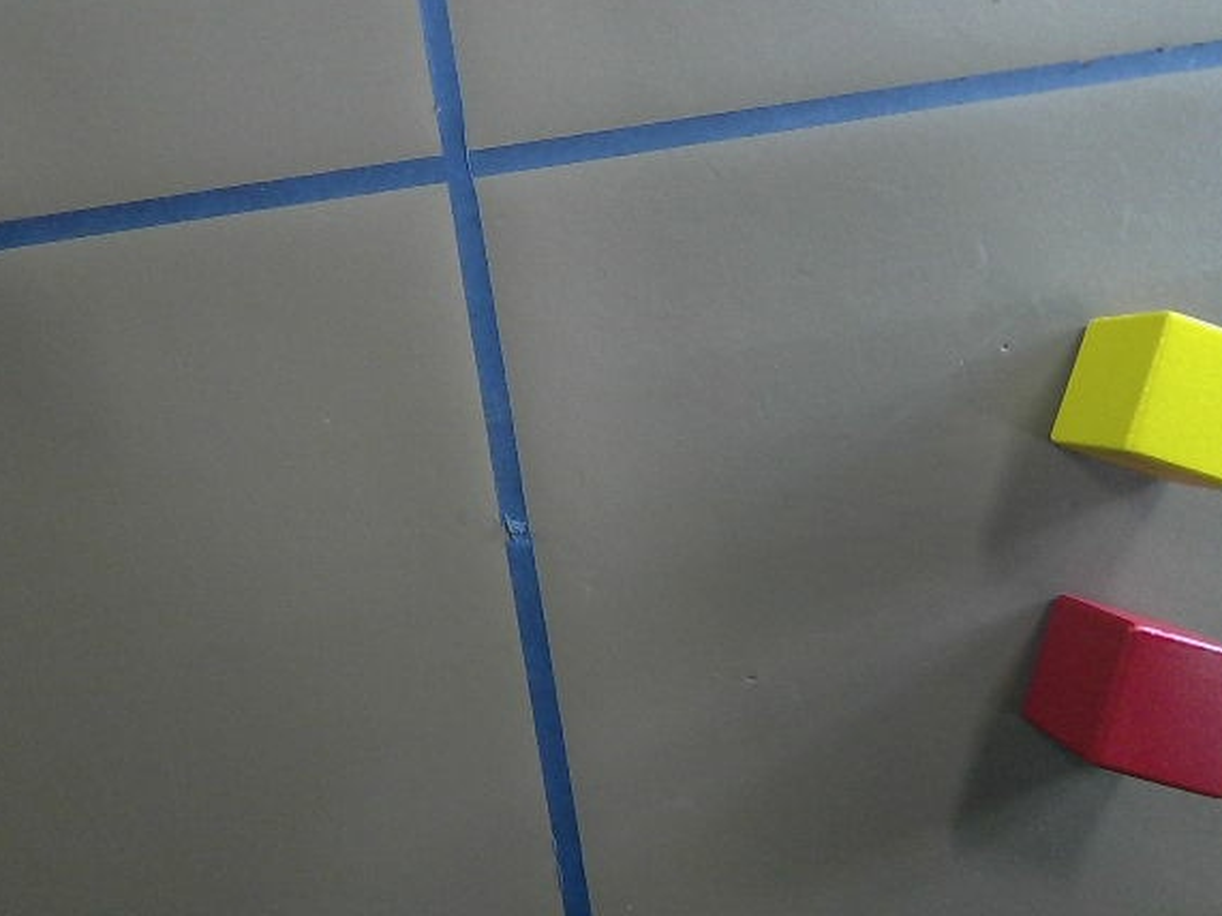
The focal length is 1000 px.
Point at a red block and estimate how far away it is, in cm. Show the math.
Position in the image: (1152, 700)
Opposite edges: (1120, 772), (1162, 623)
Span in the image = √((1162 − 1120)² + (772 − 623)²) = 155 px
Actual span ≈ 5.0 cm
Distance from the camera = focal length × actual span ÷ span in the image = 1000 × 5.0 ÷ 155 = 32.3 cm
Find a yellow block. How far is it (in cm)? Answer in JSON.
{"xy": [1156, 403], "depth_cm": 32.0}
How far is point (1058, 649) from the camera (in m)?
0.36
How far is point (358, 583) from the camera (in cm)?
36.0
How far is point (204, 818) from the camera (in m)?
0.36
